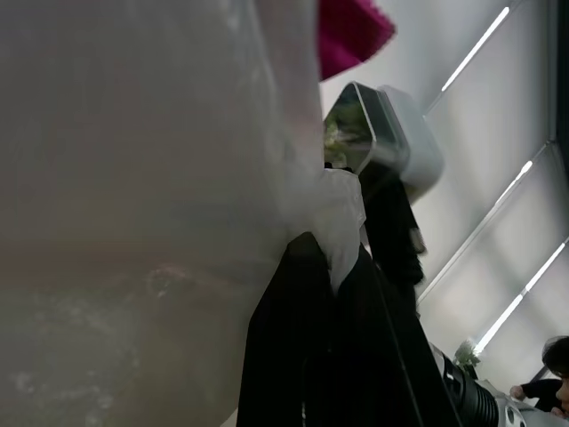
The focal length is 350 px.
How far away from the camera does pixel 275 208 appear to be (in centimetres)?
9.1

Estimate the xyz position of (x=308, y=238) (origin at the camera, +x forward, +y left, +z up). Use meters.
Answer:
(0.080, -0.005, -0.006)

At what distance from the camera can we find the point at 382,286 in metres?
0.07

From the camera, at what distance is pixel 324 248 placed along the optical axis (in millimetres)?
76

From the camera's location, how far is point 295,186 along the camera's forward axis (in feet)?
0.29

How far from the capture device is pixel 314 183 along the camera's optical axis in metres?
0.09

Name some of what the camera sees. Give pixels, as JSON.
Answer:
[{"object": "film", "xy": [134, 177]}]

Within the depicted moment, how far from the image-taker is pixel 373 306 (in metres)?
0.06

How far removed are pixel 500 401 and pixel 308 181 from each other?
0.948 feet

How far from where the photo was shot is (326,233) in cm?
7.9

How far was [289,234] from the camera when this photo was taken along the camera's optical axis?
3.49 inches

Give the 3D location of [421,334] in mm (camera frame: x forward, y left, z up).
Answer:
(61, -23, -21)

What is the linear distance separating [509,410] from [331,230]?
0.29 meters
